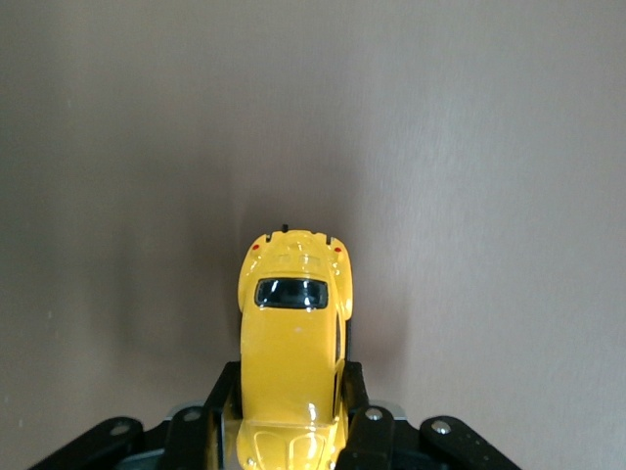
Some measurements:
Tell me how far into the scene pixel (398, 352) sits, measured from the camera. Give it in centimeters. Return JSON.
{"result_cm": 16.4}
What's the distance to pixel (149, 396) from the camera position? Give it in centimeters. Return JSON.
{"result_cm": 17.3}
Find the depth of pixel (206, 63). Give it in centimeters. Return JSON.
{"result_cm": 15.4}
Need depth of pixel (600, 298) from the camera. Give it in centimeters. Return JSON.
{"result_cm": 15.6}
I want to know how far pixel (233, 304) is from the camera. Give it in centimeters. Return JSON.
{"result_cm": 16.5}
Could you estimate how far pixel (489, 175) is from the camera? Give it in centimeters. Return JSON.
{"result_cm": 15.3}
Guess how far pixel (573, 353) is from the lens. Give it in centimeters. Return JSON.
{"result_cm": 15.9}
